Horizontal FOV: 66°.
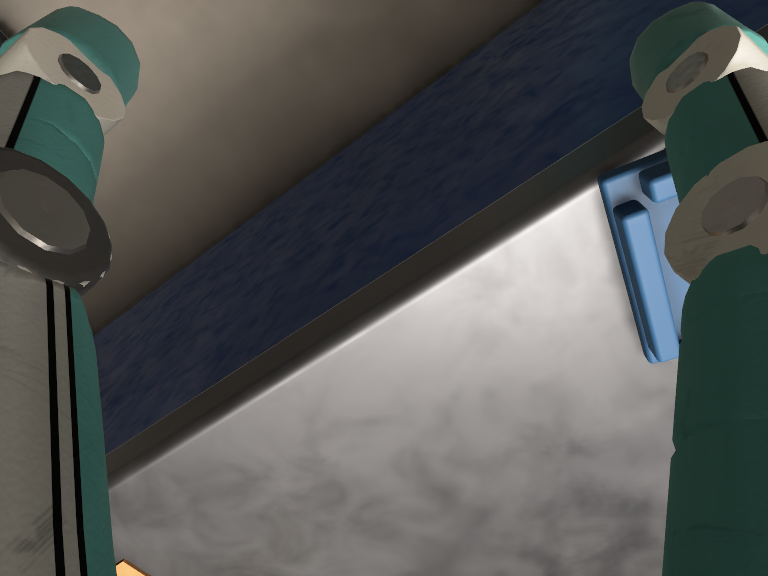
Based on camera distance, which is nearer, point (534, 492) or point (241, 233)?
point (534, 492)

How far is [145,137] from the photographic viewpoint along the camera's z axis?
1157mm

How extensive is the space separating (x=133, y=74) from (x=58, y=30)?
0.047ft

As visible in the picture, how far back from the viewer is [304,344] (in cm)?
38.8

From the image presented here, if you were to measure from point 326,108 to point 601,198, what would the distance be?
890 millimetres

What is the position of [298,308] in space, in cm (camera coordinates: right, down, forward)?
(-8.7, 2.1, 59.9)

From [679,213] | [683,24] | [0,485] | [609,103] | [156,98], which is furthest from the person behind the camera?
[156,98]

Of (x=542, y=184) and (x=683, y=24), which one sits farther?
(x=542, y=184)

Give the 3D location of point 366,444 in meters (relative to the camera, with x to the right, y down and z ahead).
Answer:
(-0.012, 0.110, 0.411)

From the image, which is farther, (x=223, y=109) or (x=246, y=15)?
(x=223, y=109)

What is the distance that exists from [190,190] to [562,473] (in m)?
1.00

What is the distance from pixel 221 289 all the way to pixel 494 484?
1.827 ft

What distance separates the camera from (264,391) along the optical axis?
0.39 m

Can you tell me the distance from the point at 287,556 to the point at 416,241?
0.29m

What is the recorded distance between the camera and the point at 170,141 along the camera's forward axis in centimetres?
116.1

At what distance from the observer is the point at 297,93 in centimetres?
111.7

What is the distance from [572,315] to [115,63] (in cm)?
31.4

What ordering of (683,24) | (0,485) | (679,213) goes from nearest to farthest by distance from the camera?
(0,485)
(679,213)
(683,24)

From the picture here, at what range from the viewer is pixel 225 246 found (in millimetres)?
1092

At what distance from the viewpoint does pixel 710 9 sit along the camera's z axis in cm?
9.5

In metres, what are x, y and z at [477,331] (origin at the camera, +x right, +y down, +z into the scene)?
(0.058, 0.027, 0.366)

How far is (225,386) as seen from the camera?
42.1 centimetres

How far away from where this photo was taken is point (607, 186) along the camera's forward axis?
30.8 centimetres
